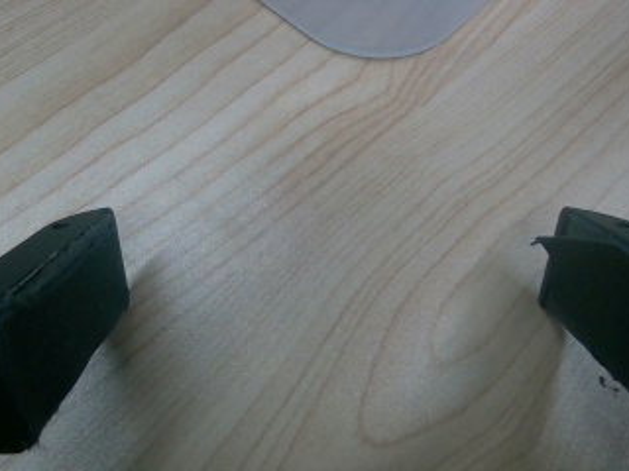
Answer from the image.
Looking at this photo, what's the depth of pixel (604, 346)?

about 7.3 centimeters

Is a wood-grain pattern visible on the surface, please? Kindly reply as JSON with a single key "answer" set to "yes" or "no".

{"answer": "yes"}

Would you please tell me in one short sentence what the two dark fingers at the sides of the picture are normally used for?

They are normally used for gripping and holding objects.

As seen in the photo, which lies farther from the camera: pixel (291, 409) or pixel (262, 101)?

pixel (262, 101)

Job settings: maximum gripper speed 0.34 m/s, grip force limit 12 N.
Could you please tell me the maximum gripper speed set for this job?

0.34 m/s

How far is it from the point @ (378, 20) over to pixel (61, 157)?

about 9.9 centimeters

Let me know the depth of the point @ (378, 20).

about 13.0 centimeters

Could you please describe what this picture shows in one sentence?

Two dark gripper fingers reach in from the left and right over a pale wood-grain surface, with part of a greyish, round-cornered flat item at the top edge.

